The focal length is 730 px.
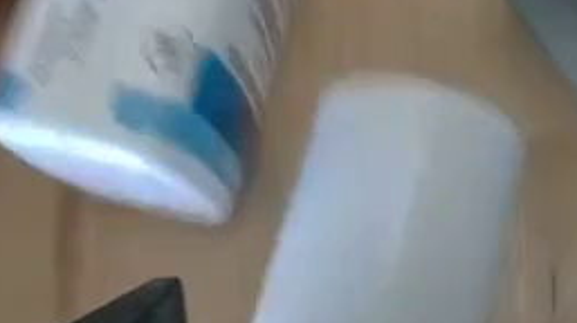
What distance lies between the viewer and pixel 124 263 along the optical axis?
0.560 ft

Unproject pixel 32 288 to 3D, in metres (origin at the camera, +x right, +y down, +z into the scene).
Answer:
(-0.058, 0.029, 0.172)

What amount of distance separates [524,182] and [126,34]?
0.296ft

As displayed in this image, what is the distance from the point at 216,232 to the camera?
169 mm

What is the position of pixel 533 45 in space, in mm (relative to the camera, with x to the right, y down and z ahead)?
(59, -28, 171)

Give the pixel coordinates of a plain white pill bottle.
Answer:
[378, 301]

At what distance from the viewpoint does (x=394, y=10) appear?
18.1cm

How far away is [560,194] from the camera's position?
0.158m

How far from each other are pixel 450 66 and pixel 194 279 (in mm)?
78

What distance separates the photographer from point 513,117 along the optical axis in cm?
16.6

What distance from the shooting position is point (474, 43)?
0.570 feet

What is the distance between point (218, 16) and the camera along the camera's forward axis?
0.465ft

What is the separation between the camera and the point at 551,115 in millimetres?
164

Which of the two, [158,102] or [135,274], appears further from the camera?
[135,274]

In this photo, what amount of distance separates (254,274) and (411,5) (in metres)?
0.077

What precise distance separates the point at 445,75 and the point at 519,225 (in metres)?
0.040

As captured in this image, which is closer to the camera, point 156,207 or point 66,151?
point 66,151

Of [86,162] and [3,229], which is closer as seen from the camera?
[86,162]
